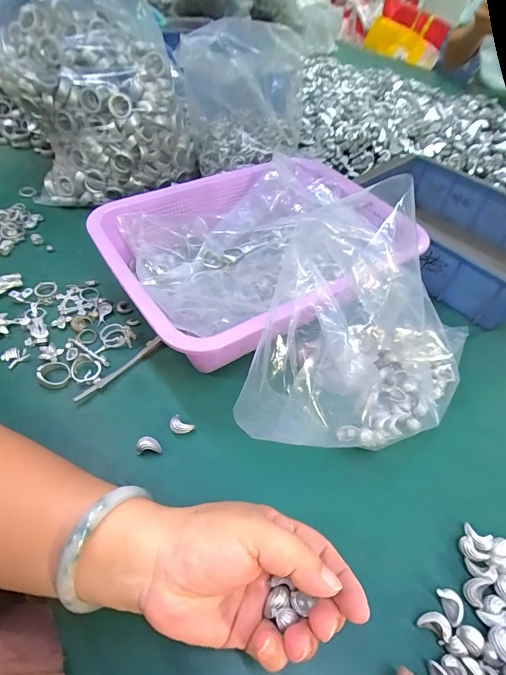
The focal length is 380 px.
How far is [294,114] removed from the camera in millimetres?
751

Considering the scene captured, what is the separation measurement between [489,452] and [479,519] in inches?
2.55

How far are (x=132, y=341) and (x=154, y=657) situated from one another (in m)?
0.246

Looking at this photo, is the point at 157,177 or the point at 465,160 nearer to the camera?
the point at 157,177

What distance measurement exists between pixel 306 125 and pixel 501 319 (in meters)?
0.530

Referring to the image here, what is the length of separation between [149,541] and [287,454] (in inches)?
5.52

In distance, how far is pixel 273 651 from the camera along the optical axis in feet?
0.615

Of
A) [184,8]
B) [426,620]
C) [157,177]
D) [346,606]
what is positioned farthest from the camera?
[184,8]

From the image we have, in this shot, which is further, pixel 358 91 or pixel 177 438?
pixel 358 91

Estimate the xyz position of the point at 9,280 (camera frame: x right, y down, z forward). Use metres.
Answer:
(-0.261, -0.061, 0.407)

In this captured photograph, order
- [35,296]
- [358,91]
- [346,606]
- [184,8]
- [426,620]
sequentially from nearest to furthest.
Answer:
[346,606]
[426,620]
[35,296]
[358,91]
[184,8]

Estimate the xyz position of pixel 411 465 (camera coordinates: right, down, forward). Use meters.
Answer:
(0.132, 0.106, 0.315)

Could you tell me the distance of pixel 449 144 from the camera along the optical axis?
23.63 inches

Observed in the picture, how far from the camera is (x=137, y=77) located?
450 millimetres

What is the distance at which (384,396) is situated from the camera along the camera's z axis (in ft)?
1.121

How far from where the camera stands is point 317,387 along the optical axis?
311mm

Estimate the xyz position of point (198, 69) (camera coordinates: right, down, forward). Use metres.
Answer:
(-0.066, -0.329, 0.465)

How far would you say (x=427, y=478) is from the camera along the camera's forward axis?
1.014ft

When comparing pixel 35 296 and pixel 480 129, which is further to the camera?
pixel 480 129

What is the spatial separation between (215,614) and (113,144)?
482 millimetres

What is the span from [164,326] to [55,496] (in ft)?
0.440

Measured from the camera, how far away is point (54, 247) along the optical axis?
1.520ft

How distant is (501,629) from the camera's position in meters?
0.238
